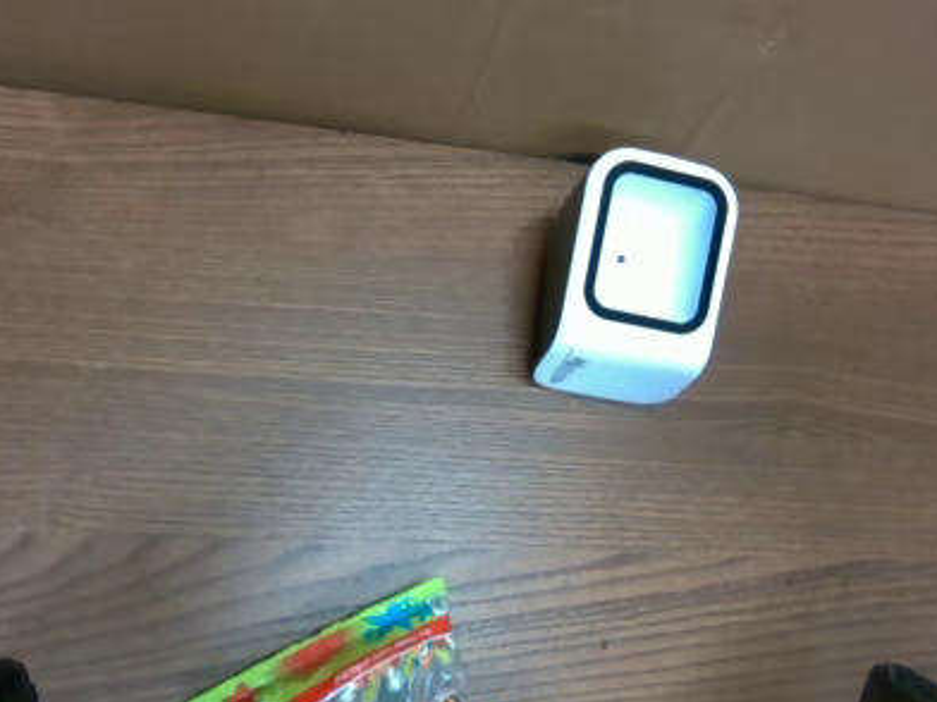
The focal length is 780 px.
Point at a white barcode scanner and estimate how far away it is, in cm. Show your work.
Pixel: (641, 235)
Opposite edges: (609, 400), (658, 154)
Size in the image = sqrt((658 - 609)^2 + (400 - 154)^2) = 251 px
Real size ≈ 13.9 cm
Depth = focal length * real size / size in the image = 780 * 13.9 / 251 = 43.2 cm
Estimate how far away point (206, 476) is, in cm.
41.4
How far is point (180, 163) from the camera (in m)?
0.45
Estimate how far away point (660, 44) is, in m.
0.42
